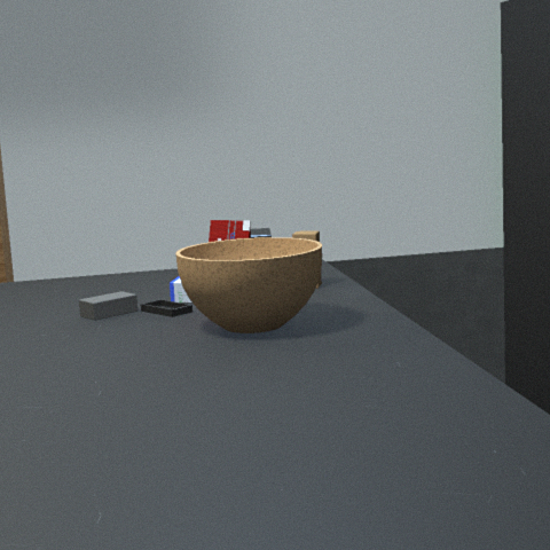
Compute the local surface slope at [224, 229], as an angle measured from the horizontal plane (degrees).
74

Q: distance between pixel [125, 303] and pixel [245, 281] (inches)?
10

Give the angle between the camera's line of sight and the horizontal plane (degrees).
10

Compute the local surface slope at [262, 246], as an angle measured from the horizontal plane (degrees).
87

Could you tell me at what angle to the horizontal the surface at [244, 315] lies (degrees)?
50

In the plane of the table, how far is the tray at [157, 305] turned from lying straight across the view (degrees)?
45

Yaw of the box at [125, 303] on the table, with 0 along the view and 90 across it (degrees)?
50

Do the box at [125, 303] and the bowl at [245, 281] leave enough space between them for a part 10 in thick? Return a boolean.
false

